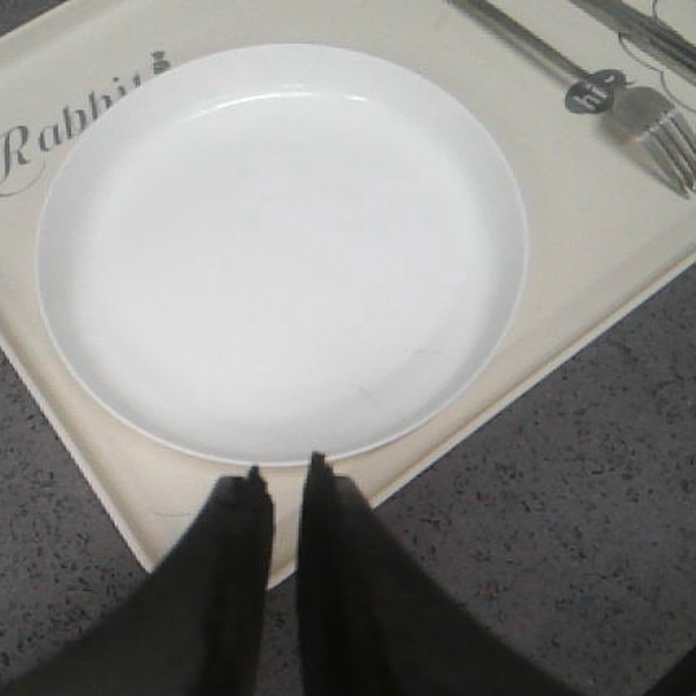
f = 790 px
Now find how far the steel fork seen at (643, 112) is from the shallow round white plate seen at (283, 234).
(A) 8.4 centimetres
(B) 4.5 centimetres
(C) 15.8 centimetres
C
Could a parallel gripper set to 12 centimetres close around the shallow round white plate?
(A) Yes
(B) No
B
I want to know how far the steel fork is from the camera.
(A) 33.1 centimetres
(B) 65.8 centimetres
A
